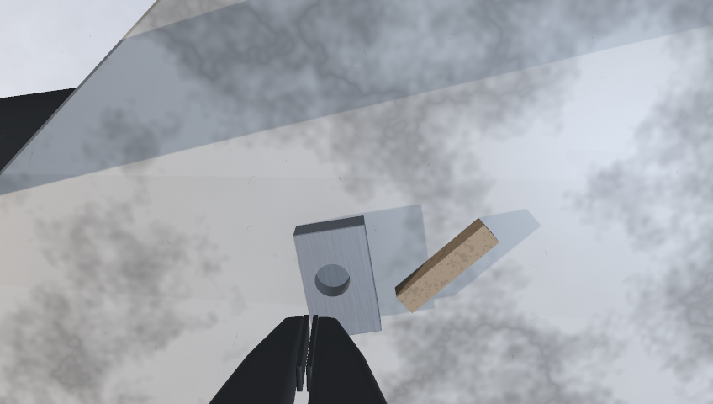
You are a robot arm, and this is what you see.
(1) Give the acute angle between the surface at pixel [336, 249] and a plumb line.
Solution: around 90 deg
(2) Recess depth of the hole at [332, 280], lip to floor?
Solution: around 1.4 cm
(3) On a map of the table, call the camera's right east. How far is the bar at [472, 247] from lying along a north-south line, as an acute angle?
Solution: around 49 deg
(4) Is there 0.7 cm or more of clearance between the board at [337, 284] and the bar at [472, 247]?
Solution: yes
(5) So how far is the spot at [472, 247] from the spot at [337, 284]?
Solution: around 8.3 cm
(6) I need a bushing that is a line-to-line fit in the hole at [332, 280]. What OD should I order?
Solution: around 2.0 cm
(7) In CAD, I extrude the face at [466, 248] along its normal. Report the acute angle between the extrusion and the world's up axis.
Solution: around 0 deg
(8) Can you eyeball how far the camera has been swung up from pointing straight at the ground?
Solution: around 16 deg
